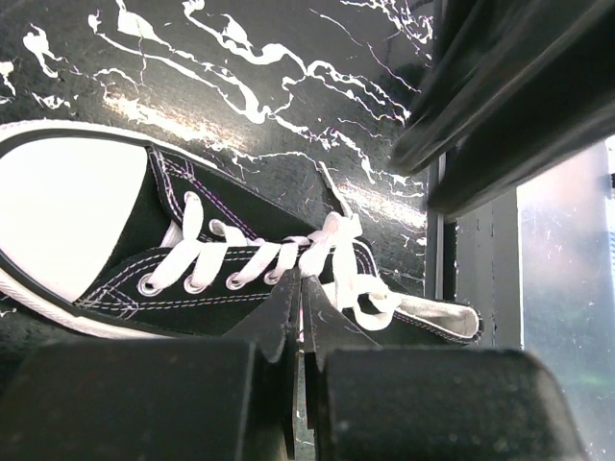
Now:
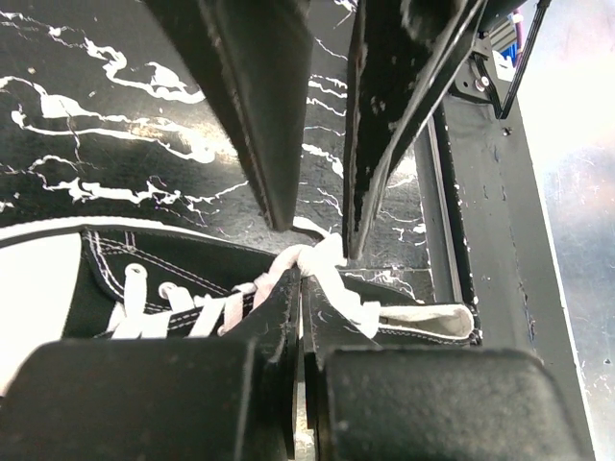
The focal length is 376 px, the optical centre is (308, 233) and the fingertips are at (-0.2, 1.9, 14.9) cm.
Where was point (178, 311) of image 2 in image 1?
[234, 245]
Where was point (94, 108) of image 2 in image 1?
[167, 38]
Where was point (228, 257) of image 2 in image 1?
[270, 214]
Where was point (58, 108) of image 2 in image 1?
[133, 26]
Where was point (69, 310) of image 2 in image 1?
[129, 217]
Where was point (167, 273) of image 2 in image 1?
[218, 211]
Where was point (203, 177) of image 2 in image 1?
[250, 136]
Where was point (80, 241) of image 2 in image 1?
[146, 154]
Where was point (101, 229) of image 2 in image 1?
[164, 150]
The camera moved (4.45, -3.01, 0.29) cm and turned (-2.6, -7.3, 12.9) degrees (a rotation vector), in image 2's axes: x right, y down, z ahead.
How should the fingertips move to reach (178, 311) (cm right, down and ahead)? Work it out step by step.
Same point in image 1: (234, 245)
Lens distortion: small
Corrected for the turn = (234, 245) rotated by (2.6, 7.3, -12.9) degrees = (285, 239)
Parallax in x = 285 - 178 = 107 px
Pixels from centre = 285 - 308 = -23 px
Depth = (focal length · move right - pixels from centre · move ahead) / parallax = (376 · 4.45 - (-23) · 0.29) / 107 = (1673.2 - (-6.67)) / 107 = 1679.87 / 107 = 15.7 cm
Right of the camera = (x - centre x) · depth / focal length = (178 - 308) · 15.7 / 376 = -5.4 cm
Down from the camera = (y - centre y) · depth / focal length = (311 - 233) · 15.7 / 376 = 3.3 cm
From the fingertips = (right, down, depth) - fingertips = (-5.4, 3.3, 15.7) - (-0.2, 1.9, 14.9) = (-5.2, 1.4, 0.8) cm
Between the fingers? no
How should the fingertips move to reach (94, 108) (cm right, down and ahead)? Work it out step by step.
Same point in image 1: (167, 38)
Lens distortion: small
Corrected for the turn = (167, 38) rotated by (2.6, 7.3, -12.9) degrees = (176, 56)
Parallax in x = 176 - 94 = 82 px
Pixels from centre = 176 - 308 = -132 px
Depth = (focal length · move right - pixels from centre · move ahead) / parallax = (376 · 4.45 - (-132) · 0.29) / 82 = (1673.2 - (-38.28)) / 82 = 1711.48 / 82 = 20.9 cm
Right of the camera ≈ -12.1 cm
Down from the camera ≈ -7.1 cm
From the fingertips = (right, down, depth) - fingertips = (-12.1, -7.1, 20.9) - (-0.2, 1.9, 14.9) = (-11.9, -9.0, 6.0) cm
Between the fingers? no
